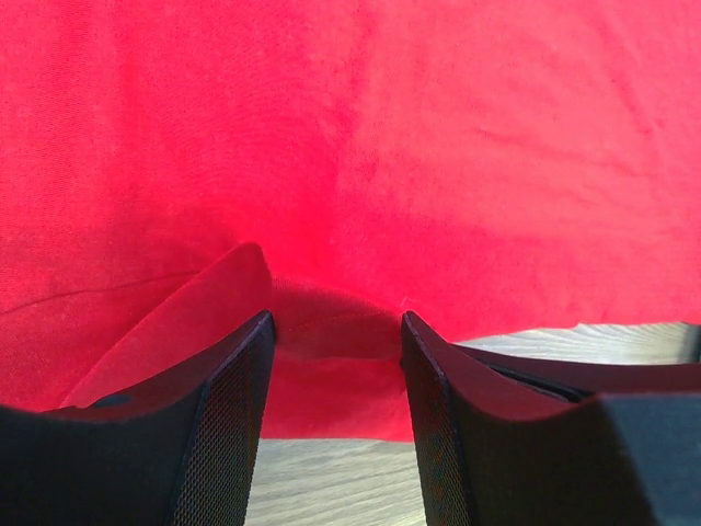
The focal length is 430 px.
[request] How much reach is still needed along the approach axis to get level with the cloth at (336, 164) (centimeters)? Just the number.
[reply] 8.4
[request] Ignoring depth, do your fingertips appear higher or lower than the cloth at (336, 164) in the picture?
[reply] lower
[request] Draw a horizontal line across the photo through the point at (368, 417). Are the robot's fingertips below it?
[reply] no
